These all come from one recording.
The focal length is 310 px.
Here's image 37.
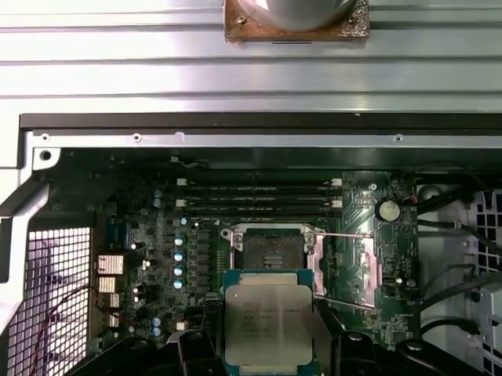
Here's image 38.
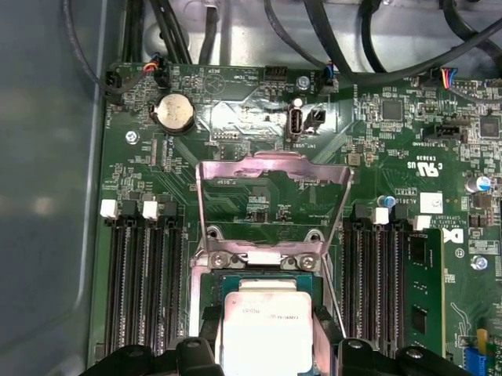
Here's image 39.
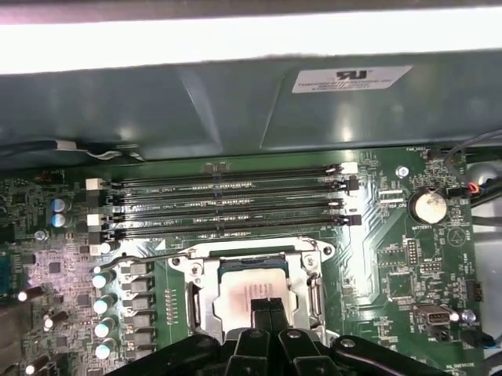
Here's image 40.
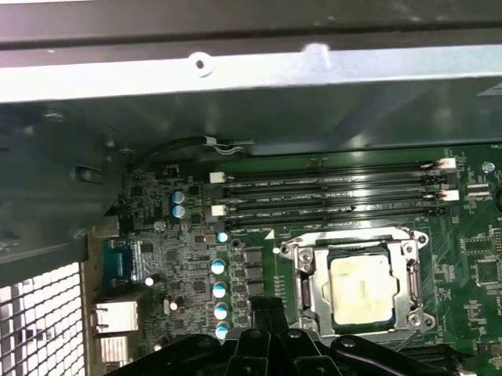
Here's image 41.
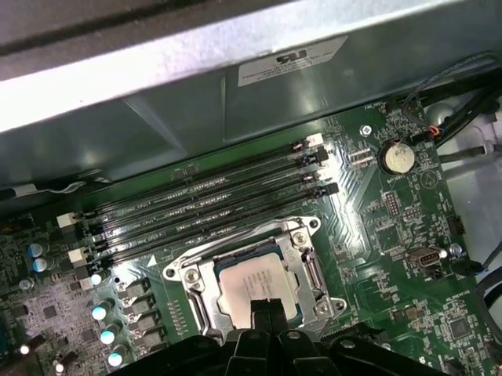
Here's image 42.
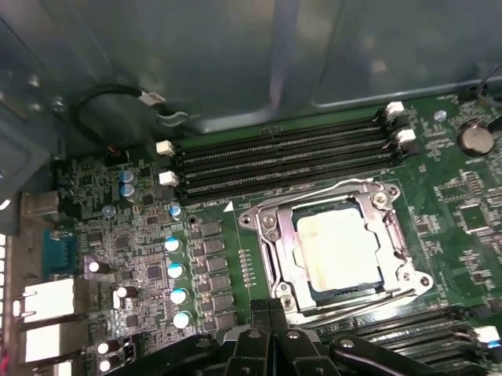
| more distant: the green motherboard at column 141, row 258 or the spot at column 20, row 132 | The green motherboard at column 141, row 258 |
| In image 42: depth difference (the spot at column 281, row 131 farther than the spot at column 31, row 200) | 4 cm |
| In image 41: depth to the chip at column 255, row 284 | 19 cm |
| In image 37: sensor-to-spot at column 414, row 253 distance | 30 cm |
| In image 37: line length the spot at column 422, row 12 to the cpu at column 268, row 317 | 37 cm |
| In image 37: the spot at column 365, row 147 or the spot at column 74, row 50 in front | The spot at column 365, row 147 |
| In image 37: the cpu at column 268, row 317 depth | 15 cm |
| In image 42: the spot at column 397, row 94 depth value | 21 cm |
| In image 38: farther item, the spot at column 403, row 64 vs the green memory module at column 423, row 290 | The spot at column 403, row 64 |
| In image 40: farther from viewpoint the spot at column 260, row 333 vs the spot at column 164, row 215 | The spot at column 164, row 215 |
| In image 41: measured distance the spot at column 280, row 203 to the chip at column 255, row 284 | 5 cm |
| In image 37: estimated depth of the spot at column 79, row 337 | 26 cm |
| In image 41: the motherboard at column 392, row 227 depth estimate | 20 cm |
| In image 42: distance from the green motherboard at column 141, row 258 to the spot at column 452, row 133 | 22 cm |
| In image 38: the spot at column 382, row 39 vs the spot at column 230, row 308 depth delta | 4 cm |
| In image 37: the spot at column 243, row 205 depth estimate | 31 cm |
